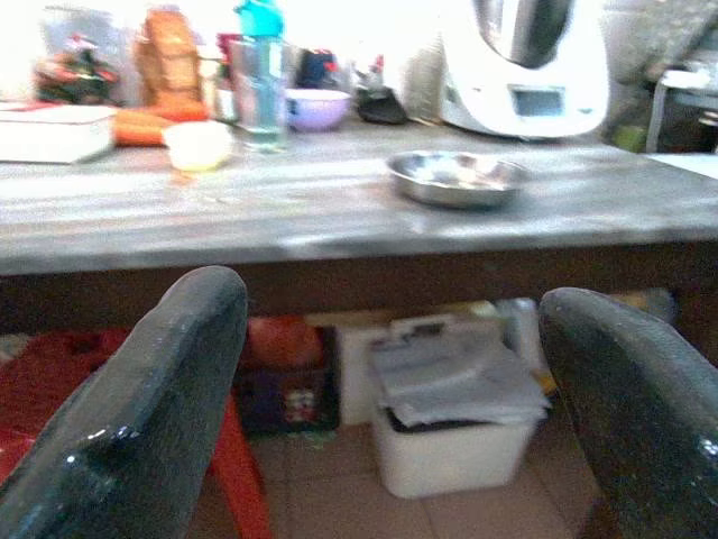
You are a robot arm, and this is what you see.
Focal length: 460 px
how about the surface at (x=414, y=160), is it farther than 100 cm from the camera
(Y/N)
N.
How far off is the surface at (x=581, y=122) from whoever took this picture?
79.1 cm.
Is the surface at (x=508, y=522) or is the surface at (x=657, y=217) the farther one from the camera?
The surface at (x=508, y=522).
